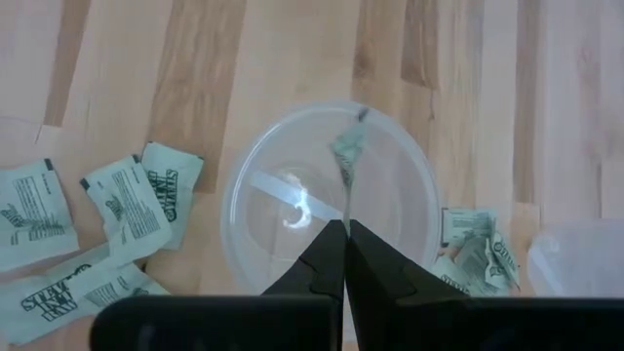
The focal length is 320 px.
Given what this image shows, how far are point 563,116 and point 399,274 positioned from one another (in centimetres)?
37.1

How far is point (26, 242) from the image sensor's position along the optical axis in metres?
0.162

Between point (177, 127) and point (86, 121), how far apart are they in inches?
2.01

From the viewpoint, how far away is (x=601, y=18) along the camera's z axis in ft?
1.214

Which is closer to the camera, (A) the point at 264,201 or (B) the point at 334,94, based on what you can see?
(A) the point at 264,201

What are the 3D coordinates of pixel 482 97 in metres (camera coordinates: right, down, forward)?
(0.158, -0.074, 0.294)

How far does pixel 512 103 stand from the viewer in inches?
12.11

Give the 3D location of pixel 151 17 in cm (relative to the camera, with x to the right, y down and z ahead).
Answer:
(-10.7, -10.5, 20.6)

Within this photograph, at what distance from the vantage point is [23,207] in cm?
17.1

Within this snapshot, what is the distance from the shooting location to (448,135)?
0.277 metres

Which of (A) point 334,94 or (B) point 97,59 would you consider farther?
(A) point 334,94

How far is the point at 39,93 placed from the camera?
181mm

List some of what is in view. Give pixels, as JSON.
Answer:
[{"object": "clear plastic cup", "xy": [240, 185]}]

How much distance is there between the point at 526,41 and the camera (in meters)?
0.323

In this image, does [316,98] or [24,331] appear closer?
[24,331]

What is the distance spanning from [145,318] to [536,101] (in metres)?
0.388

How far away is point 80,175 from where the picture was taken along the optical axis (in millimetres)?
184

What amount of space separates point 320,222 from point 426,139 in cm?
11.9
